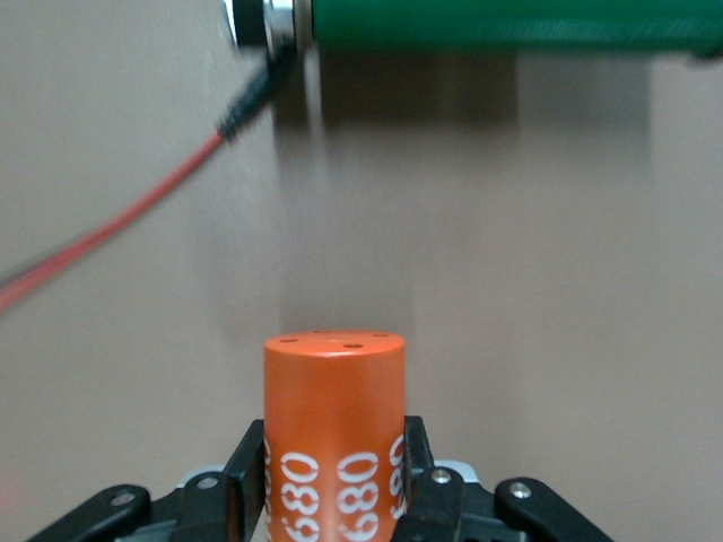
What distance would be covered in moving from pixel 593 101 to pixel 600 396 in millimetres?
149

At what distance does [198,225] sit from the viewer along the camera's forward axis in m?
0.196

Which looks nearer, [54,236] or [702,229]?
[54,236]

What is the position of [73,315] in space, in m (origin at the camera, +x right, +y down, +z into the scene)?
(-0.127, 0.017, 0.189)

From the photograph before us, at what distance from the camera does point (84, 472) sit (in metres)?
0.190

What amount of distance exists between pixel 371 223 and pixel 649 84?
0.530 ft

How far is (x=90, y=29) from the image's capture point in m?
0.190

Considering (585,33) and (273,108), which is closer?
(585,33)

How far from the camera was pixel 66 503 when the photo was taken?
0.620ft

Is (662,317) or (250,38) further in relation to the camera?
(662,317)

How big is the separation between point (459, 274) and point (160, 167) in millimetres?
145

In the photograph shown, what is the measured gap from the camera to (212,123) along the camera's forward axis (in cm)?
19.6

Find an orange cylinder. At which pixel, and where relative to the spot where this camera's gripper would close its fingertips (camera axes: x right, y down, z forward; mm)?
[333, 385], offset (2, -33, -48)

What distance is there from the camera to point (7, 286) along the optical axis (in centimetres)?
18.6

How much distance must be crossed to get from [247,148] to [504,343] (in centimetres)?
15.2

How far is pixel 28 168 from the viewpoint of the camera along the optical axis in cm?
18.7

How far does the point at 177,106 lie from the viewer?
7.65 inches

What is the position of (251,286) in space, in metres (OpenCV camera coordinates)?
(-0.052, 0.005, 0.198)
